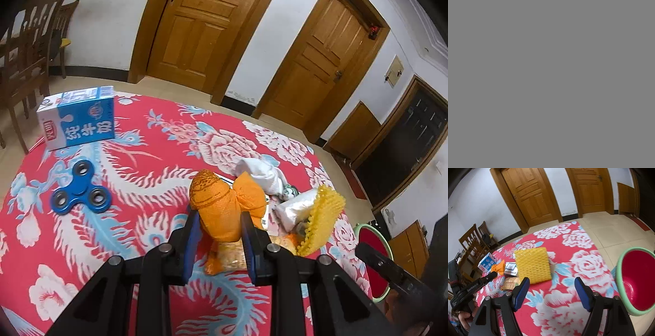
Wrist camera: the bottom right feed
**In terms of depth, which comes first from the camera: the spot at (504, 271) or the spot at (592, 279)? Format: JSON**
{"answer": "spot at (592, 279)"}

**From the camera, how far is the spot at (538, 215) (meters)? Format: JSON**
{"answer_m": 1.693}

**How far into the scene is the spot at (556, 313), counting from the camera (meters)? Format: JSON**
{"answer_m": 0.134}

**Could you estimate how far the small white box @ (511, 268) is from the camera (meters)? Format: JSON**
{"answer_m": 0.240}

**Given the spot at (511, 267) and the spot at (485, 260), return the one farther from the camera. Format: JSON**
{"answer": "spot at (485, 260)"}

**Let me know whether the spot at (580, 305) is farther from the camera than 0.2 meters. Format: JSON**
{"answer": false}

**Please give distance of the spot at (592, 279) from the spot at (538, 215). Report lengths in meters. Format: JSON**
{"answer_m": 1.926}

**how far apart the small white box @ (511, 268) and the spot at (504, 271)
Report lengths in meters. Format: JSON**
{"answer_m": 0.033}

